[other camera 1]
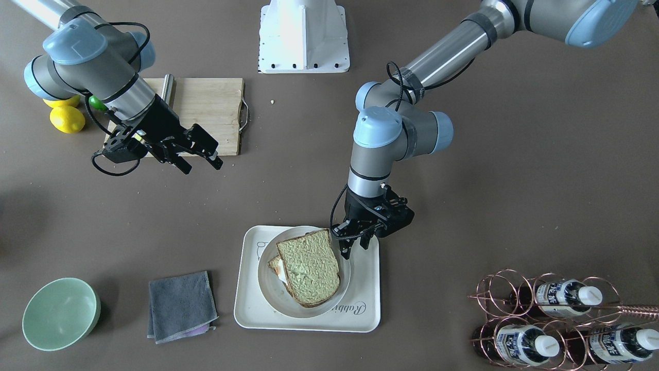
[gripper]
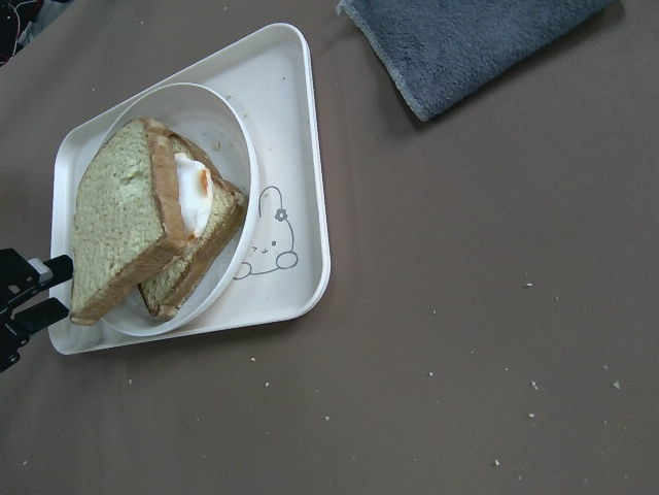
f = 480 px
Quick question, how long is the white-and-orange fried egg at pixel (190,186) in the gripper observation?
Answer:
My estimate is 5.7 centimetres.
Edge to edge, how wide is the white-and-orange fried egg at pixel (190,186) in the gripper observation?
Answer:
That'd be about 2.5 centimetres.
